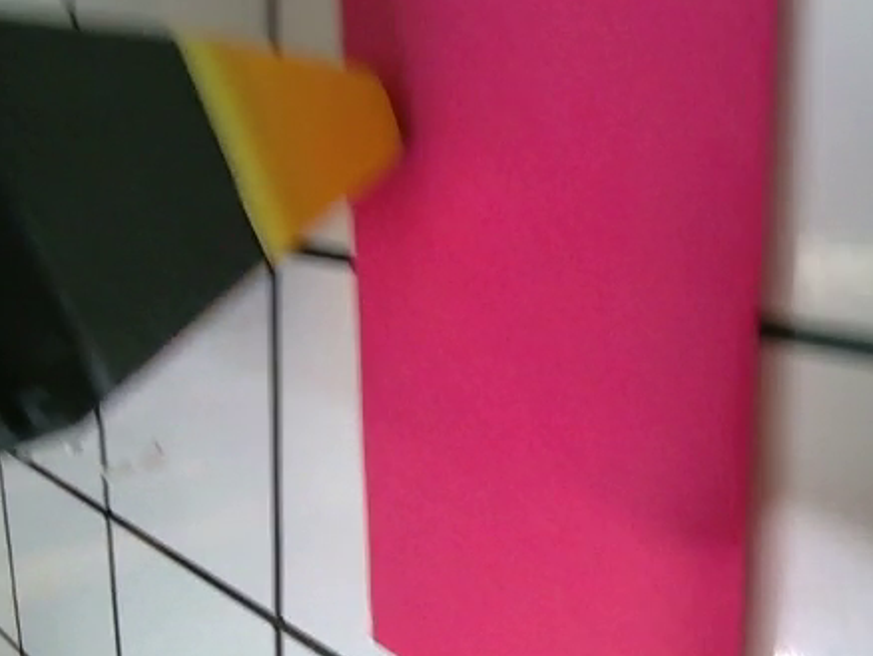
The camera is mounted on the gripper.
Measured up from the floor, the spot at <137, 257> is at 2.1 in.
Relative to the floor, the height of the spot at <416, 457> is 0.0 in.
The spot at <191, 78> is 1.8 in above the floor.
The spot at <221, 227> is 1.7 in above the floor.
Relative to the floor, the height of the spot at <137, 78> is 2.0 in.
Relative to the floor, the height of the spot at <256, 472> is 0.0 in.
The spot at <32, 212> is 2.5 in above the floor.
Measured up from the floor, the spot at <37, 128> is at 2.5 in.
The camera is 4.4 in above the floor.
